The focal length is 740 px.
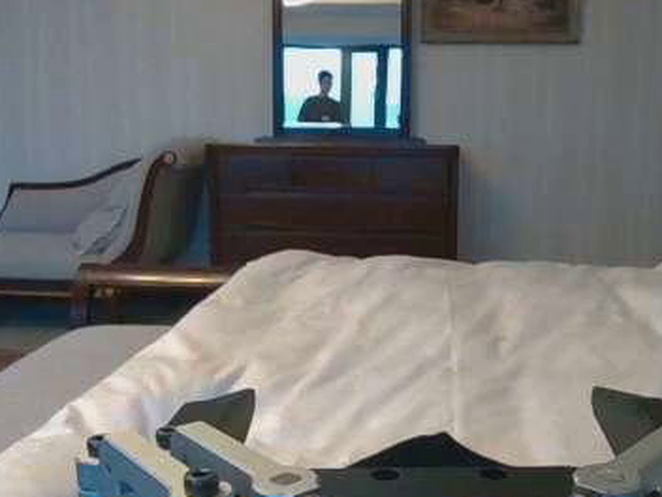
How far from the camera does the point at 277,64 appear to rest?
3.743m

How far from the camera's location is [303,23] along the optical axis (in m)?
3.709

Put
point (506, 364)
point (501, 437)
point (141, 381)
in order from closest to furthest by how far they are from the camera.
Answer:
point (501, 437), point (141, 381), point (506, 364)

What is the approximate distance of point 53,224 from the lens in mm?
3904

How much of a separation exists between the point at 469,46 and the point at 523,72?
305 mm

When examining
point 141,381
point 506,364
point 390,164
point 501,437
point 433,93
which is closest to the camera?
point 501,437

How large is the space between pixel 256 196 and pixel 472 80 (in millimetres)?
1247

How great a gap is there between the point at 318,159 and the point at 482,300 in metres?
2.024

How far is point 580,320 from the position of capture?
4.251ft

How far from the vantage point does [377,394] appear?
94.9 cm

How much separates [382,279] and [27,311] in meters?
2.723

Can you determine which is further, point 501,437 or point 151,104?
point 151,104

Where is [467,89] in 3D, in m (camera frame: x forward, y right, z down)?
(3.702, 0.690, -0.806)

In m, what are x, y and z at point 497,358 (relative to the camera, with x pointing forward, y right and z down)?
(1.093, 0.247, 0.163)

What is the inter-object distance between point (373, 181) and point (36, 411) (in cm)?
218.0

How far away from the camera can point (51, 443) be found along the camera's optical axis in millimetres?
754

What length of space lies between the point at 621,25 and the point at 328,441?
3.362m

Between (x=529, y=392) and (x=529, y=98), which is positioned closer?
(x=529, y=392)

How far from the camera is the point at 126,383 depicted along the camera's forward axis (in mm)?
927

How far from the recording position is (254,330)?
126.3 centimetres

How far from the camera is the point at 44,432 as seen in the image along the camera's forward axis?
2.587 feet

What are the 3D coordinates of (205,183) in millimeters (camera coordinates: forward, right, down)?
(3654, -603, -318)

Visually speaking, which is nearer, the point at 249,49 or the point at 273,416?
the point at 273,416
